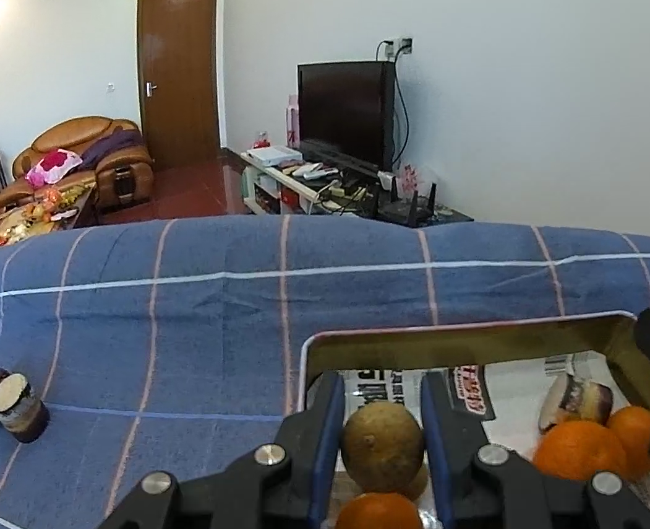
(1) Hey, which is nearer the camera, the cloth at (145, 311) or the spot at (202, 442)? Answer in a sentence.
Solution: That's the spot at (202, 442).
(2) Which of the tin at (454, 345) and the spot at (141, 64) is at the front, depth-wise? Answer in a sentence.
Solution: That's the tin at (454, 345).
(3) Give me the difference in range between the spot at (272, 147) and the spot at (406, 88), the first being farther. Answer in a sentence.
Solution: It's 767 millimeters deeper.
